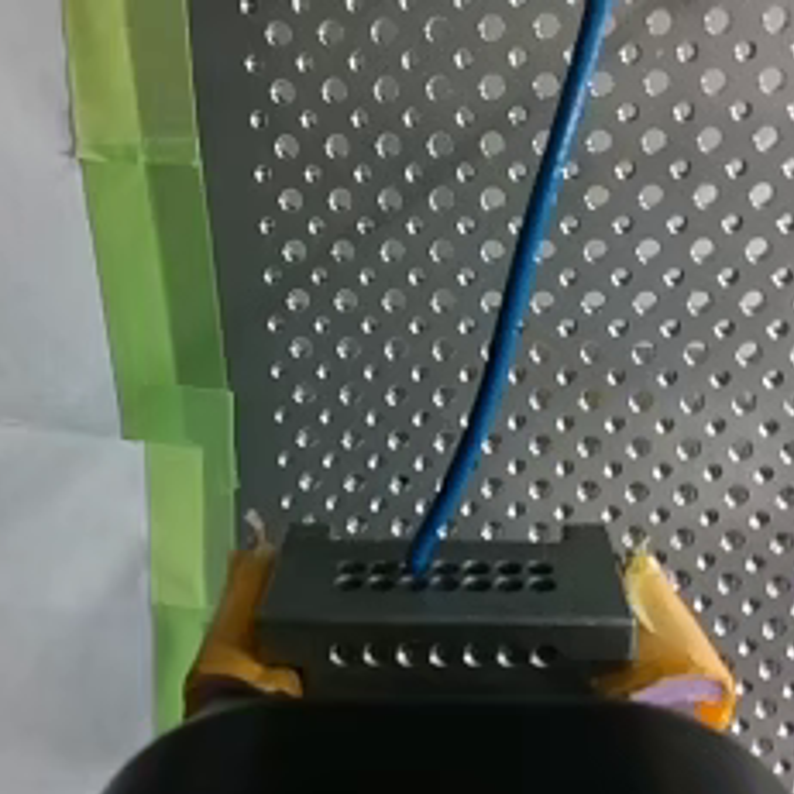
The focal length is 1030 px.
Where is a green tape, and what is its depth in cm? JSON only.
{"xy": [128, 53], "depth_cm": 39.8}
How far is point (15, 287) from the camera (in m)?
0.44
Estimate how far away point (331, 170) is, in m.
0.40
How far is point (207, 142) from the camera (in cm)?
40.6
